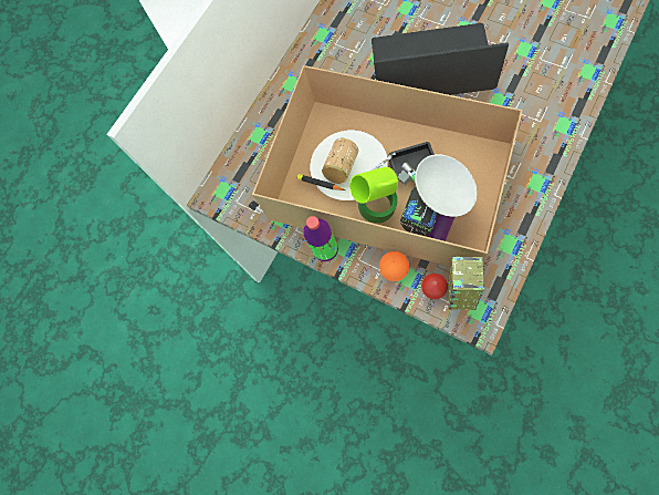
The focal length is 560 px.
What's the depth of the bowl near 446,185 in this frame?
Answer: 5 ft
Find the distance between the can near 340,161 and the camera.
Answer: 5 ft
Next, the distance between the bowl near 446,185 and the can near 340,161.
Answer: 1 ft
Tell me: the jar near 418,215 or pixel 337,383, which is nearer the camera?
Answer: the jar near 418,215
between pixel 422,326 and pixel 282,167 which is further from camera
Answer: pixel 422,326
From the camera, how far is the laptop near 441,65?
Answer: 5 ft
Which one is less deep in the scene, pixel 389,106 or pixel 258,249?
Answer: pixel 389,106
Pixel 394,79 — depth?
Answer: 5 ft
